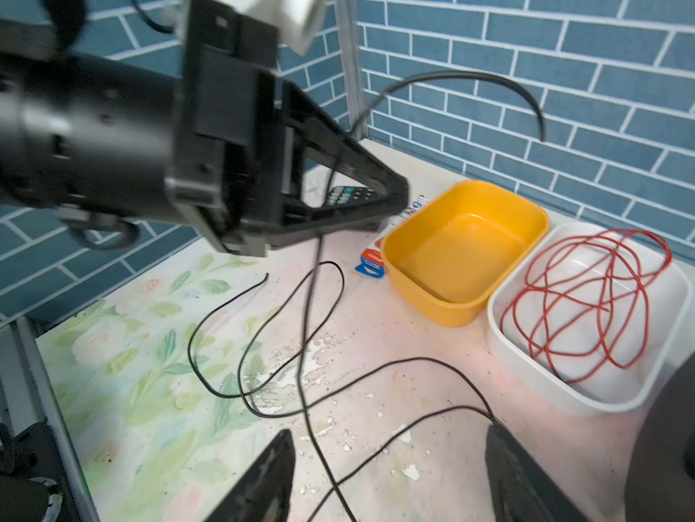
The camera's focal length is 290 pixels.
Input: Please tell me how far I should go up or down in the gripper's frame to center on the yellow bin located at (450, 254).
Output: Shift 0.106 meters down.
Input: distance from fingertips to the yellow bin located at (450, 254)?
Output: The fingertips are 0.413 meters from the yellow bin.
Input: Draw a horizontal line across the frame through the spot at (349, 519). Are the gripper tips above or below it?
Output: The gripper tips appear above the spot at (349, 519) in the frame.
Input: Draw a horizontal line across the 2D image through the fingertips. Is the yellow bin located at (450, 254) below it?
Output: No.
